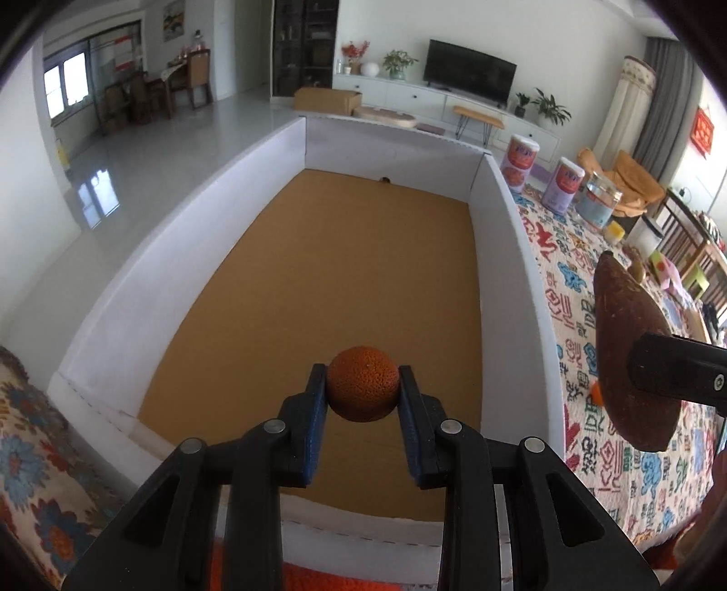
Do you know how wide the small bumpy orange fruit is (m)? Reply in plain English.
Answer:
That'd be about 0.028 m.
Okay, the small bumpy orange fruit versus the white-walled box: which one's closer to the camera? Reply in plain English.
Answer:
That's the small bumpy orange fruit.
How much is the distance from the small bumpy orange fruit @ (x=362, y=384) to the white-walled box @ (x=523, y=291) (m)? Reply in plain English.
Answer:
I get 0.158 m.
